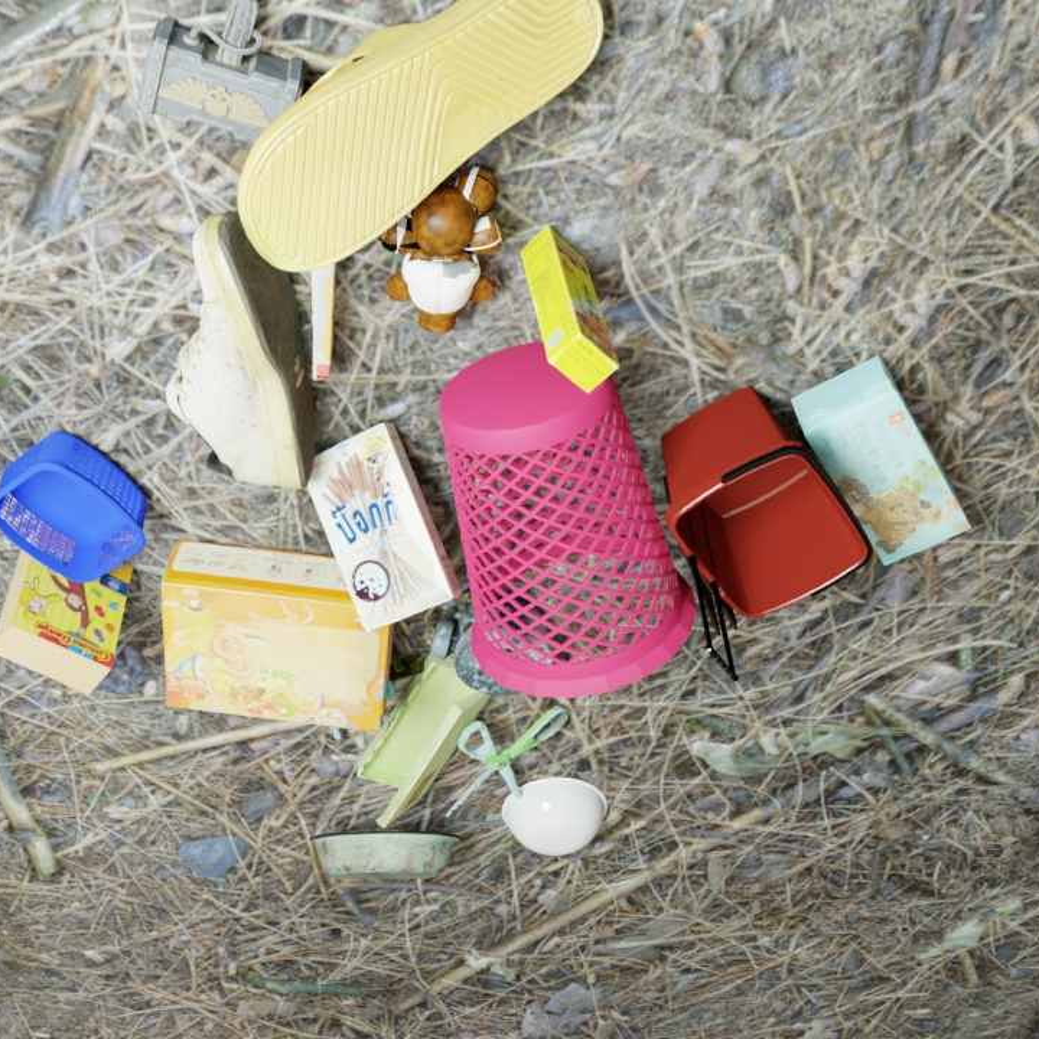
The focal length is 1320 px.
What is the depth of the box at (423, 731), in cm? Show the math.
Edge pixels: (471, 688), (376, 823)
True size across the line of sight ≈ 16.0 cm
Size in the image = √((471 - 376)² + (823 - 688)²) = 165 px
Distance from the camera = focal length · true size / size in the image = 1320 · 16.0 / 165 = 128.0 cm
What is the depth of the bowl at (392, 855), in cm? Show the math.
Edge pixels: (309, 842), (457, 842)
True size across the line of sight ≈ 15.3 cm
Size in the image = 457 - 309 = 148 px
Distance from the camera = focal length · true size / size in the image = 1320 · 15.3 / 148 = 136.5 cm
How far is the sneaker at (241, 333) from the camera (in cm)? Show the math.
Edge pixels: (234, 212), (234, 478)
True size across the line of sight ≈ 19.7 cm
Size in the image = 478 - 212 = 266 px
Distance from the camera = focal length · true size / size in the image = 1320 · 19.7 / 266 = 97.8 cm
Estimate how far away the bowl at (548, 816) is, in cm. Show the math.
Edge pixels: (501, 811), (606, 811)
True size across the line of sight ≈ 11.0 cm
Size in the image = 606 - 501 = 105 px
Distance from the camera = focal length · true size / size in the image = 1320 · 11.0 / 105 = 138.3 cm
